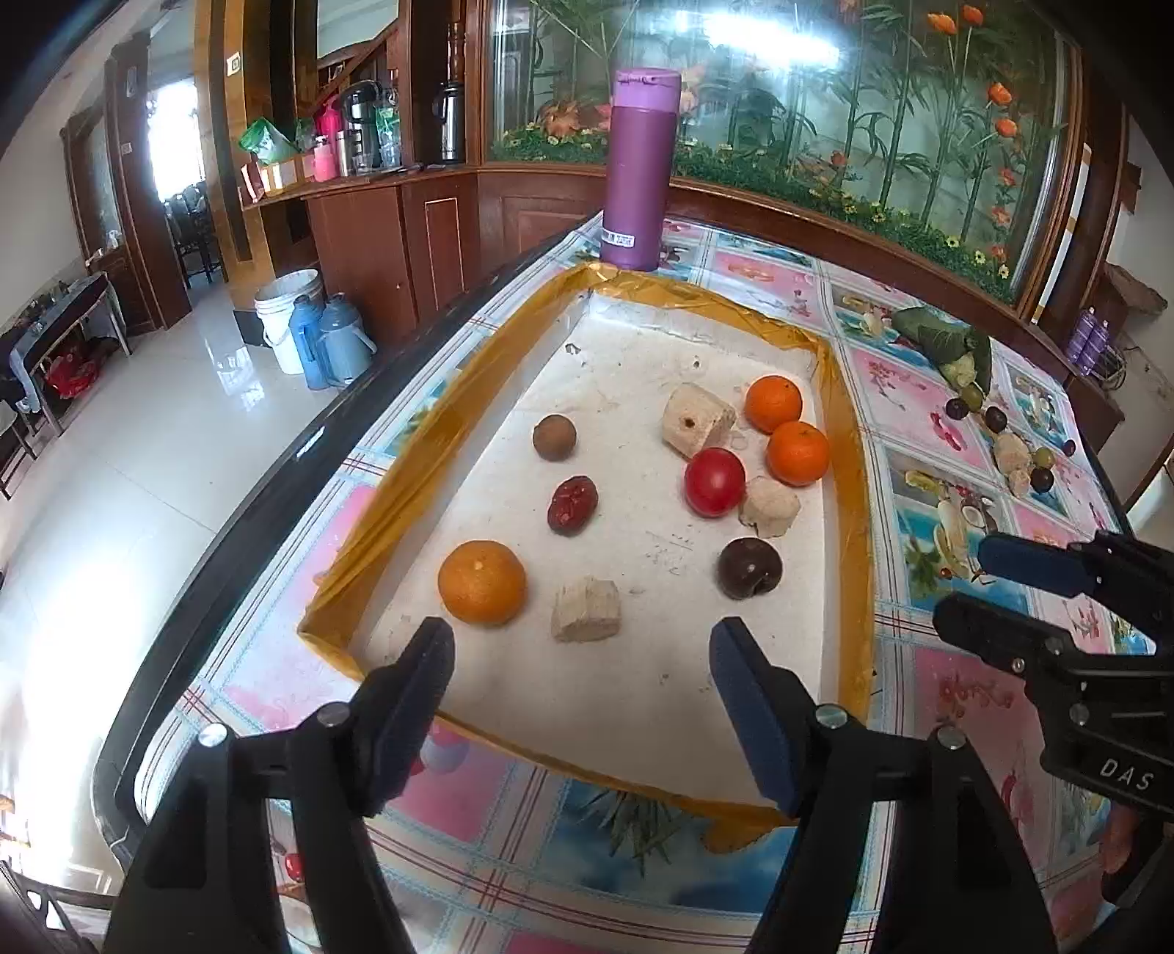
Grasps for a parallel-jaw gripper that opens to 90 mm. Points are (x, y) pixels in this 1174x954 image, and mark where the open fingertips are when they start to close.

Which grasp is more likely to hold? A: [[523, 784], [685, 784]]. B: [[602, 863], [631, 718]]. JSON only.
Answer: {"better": "B", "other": "too_narrow"}

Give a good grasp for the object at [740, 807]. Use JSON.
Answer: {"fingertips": [[603, 829], [628, 752]]}

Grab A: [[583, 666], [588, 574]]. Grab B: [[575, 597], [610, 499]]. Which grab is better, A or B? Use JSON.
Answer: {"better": "A", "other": "finger_hits_object"}

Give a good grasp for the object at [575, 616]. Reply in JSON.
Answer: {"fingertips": [[579, 572], [587, 666]]}

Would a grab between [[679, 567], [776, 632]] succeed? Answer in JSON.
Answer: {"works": false, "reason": "slips"}

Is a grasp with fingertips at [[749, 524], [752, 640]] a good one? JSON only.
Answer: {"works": false, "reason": "blocked"}

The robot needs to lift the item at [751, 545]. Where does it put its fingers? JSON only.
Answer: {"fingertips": [[699, 543], [790, 607]]}

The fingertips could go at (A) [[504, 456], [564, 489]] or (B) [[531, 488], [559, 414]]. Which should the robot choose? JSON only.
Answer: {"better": "B", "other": "misses"}

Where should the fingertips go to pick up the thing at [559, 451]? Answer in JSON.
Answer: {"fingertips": [[522, 437], [584, 463]]}

